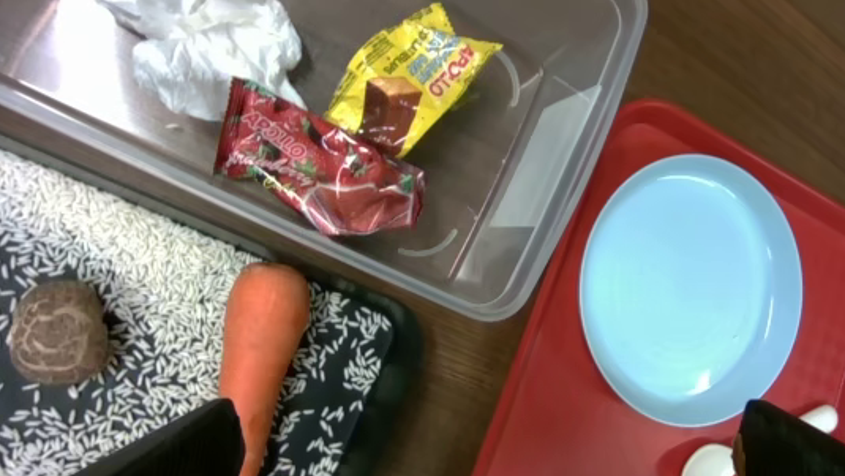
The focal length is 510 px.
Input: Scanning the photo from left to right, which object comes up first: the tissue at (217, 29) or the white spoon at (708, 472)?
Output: The tissue.
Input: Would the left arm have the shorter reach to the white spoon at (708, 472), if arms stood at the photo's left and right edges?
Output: No.
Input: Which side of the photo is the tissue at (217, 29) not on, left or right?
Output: Right.
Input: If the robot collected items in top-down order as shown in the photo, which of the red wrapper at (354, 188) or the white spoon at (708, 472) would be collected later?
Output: The white spoon.
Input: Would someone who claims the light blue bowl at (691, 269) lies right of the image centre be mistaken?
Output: No.
